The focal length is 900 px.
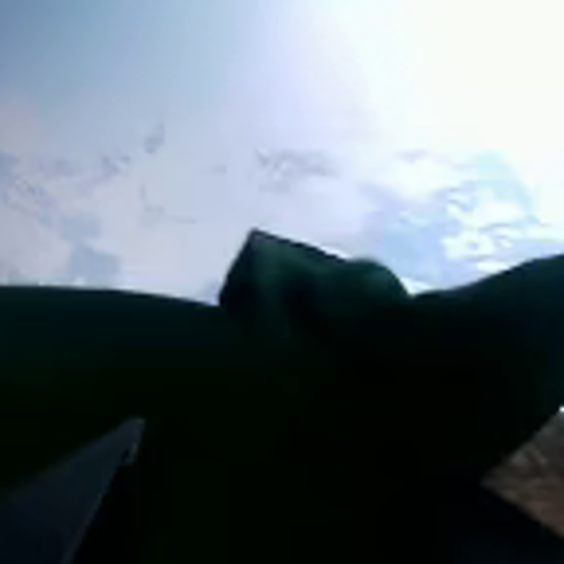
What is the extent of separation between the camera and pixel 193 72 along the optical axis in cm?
31.6

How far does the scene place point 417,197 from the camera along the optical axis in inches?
11.02

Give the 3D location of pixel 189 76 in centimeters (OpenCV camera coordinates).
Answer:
(-3.2, -7.2, 31.7)

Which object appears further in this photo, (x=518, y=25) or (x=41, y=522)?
(x=518, y=25)

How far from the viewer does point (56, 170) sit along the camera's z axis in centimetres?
36.2

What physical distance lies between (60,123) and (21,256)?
0.06m

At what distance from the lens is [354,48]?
0.28 meters

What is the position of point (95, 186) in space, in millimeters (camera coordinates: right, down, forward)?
(-73, -38, 352)

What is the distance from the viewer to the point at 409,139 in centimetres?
27.7

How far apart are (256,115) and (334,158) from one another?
33 millimetres

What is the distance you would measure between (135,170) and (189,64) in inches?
1.87

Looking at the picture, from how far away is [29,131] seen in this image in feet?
1.20

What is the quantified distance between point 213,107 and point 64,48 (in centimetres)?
7.4

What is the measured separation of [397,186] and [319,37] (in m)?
0.05

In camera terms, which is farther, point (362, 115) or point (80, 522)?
point (362, 115)

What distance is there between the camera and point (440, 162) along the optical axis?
273 millimetres

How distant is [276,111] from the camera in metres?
0.30

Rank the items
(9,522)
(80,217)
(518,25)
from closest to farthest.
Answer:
1. (9,522)
2. (518,25)
3. (80,217)

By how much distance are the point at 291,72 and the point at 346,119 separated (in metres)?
0.03

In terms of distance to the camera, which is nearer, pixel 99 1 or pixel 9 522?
pixel 9 522

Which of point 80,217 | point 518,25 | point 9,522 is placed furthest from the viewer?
point 80,217

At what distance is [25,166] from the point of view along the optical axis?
0.37 metres

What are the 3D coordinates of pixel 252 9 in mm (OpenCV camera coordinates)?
(-10, -89, 298)
